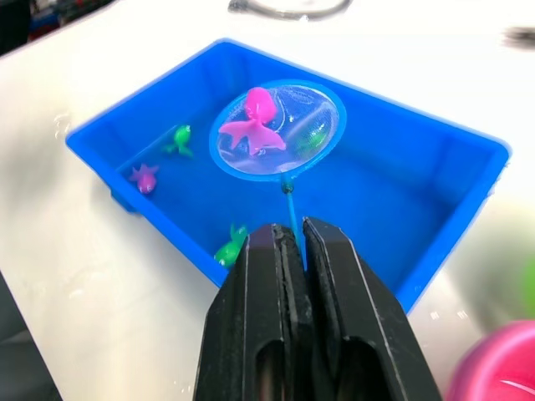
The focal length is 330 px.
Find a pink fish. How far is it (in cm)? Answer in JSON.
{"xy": [261, 109], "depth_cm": 20.1}
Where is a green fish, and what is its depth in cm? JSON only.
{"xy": [227, 254], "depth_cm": 26.0}
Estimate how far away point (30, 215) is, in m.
0.360
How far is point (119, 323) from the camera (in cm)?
27.0
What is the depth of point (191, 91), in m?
0.357
